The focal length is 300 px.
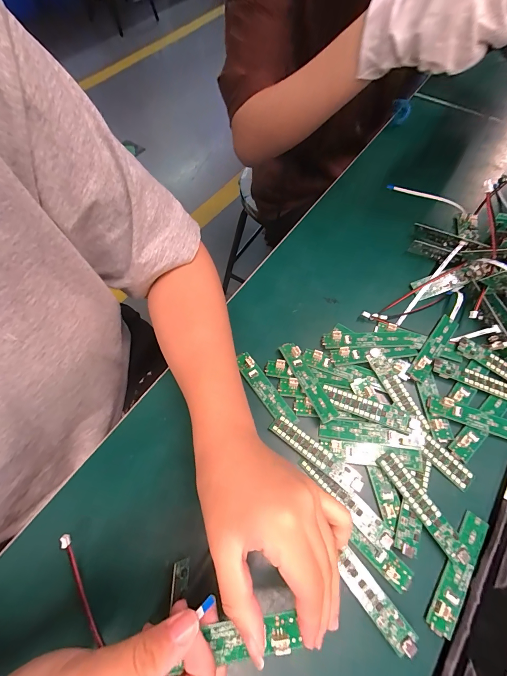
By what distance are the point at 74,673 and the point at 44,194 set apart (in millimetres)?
250

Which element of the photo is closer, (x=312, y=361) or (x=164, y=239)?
(x=164, y=239)

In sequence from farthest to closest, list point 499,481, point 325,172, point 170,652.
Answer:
point 325,172
point 499,481
point 170,652

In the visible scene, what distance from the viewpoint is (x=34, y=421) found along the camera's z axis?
22.8 centimetres

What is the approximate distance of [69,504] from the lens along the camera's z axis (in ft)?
0.790

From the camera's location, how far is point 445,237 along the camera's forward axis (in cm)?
32.5

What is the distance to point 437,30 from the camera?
21.4 cm

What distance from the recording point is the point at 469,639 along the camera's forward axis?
196 mm

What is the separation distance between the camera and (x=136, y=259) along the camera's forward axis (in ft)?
0.810

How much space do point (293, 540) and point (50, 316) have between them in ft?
0.684

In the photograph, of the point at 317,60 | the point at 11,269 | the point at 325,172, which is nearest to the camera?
the point at 11,269

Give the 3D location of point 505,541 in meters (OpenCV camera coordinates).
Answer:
(0.185, 0.149, 0.219)

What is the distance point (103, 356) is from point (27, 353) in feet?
0.236

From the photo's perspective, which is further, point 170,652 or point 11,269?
point 11,269

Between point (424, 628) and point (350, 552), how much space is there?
0.062 metres

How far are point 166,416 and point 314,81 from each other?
34.7cm

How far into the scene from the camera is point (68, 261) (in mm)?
211

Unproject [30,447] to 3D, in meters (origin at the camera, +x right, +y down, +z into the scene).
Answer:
(-0.178, 0.088, 0.238)

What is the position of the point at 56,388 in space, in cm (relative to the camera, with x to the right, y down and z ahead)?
(-15.2, 3.9, 22.9)

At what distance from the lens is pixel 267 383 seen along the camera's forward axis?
0.926 ft

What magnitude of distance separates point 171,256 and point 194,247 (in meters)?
0.025

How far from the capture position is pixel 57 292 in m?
0.212

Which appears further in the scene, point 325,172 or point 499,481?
point 325,172
